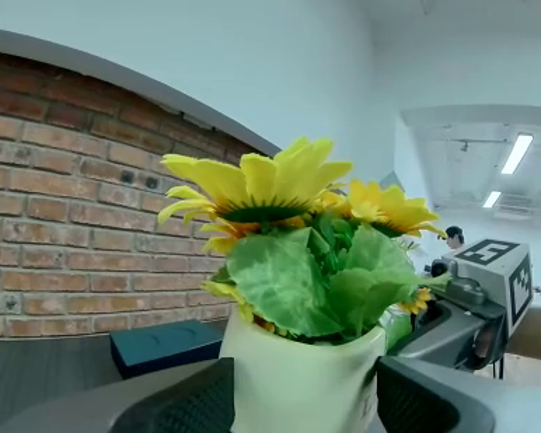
- depth order the point at (x=114, y=227) vs the point at (x=425, y=173) - farther: The point at (x=425, y=173).
- Euclidean the point at (x=423, y=210)–the point at (x=266, y=337): 94 mm.
- sensor-to-point at (x=135, y=154) distance: 568 mm.
- true distance the point at (x=247, y=384) to the point at (x=425, y=173): 4882 mm.
- dist the point at (x=247, y=412) to the point at (x=135, y=154): 674 mm.
